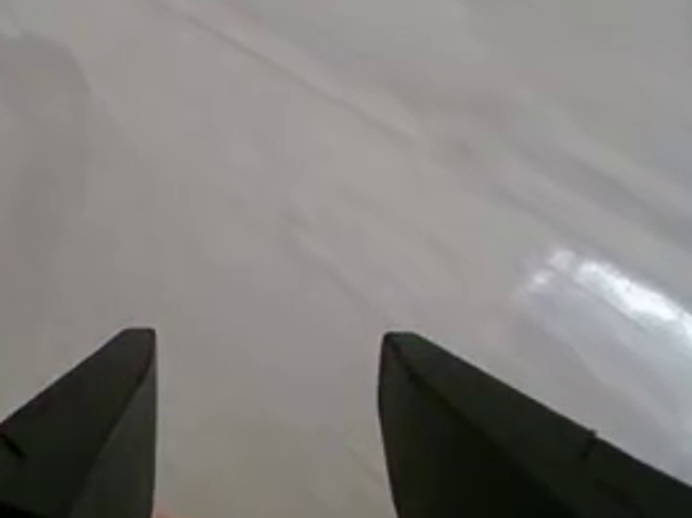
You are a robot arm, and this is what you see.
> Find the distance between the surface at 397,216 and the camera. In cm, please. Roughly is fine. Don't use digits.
Twenty-eight centimetres.
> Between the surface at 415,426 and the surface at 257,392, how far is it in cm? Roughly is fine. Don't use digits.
Nineteen centimetres.
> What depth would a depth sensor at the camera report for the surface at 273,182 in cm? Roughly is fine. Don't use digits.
Thirty centimetres.
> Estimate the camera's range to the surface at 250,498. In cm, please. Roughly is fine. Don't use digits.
Twenty-seven centimetres.
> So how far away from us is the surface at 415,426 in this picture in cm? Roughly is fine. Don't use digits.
Nine centimetres.
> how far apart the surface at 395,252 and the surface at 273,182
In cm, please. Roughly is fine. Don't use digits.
Five centimetres.
